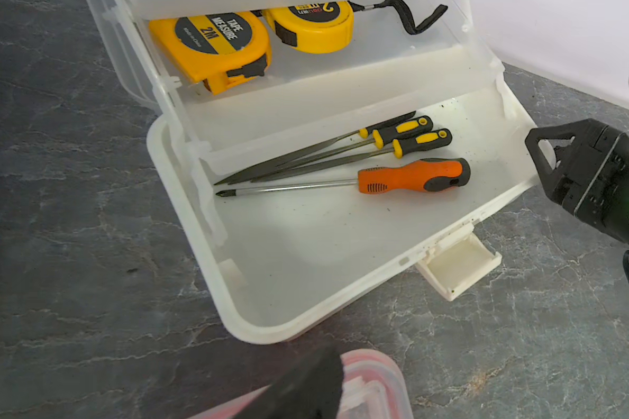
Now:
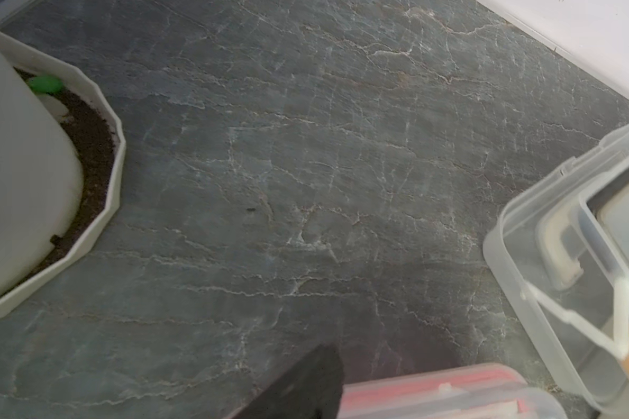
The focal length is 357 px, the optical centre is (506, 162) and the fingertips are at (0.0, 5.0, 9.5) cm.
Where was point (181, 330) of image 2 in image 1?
[62, 410]
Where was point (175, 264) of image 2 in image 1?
[47, 344]
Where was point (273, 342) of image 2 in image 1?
[173, 397]
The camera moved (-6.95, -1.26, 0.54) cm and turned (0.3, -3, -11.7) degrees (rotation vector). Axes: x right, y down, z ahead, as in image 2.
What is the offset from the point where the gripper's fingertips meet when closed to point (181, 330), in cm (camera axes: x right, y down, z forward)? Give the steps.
In image 1: (62, 410)
Lens distortion: small
With the camera's turn undone = (62, 410) rotated by (-0.3, 3, 11.7) degrees = (68, 309)
Shift in x = 68 - 181 = -113 px
Pixels from centre = 68 - 506 = -438 px
Depth = (focal length · move right - pixels from centre · move ahead) / shift = (357 · (-6.95) - (-438) · 0.54) / (-113) = (-2481.15 - (-236.52)) / (-113) = -2244.63 / (-113) = 19.9 cm
Right of the camera ≈ -18.2 cm
Down from the camera ≈ 8.8 cm
From the fingertips = (right, down, depth) - fingertips = (-18.2, 8.8, 19.9) - (0.0, 5.0, 9.5) = (-18.2, 3.8, 10.4) cm
Between the fingers? no
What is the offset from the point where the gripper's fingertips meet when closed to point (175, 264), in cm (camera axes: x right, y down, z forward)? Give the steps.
In image 1: (47, 344)
Lens distortion: small
With the camera's turn undone = (47, 344) rotated by (-0.3, 3, 11.7) degrees = (68, 245)
Shift in x = 68 - 175 = -107 px
Pixels from centre = 68 - 506 = -438 px
Depth = (focal length · move right - pixels from centre · move ahead) / shift = (357 · (-6.95) - (-438) · 0.54) / (-107) = (-2481.15 - (-236.52)) / (-107) = -2244.63 / (-107) = 21.0 cm
Right of the camera ≈ -19.6 cm
Down from the camera ≈ 5.6 cm
From the fingertips = (right, down, depth) - fingertips = (-19.6, 5.6, 21.0) - (0.0, 5.0, 9.5) = (-19.6, 0.6, 11.5) cm
Between the fingers? no
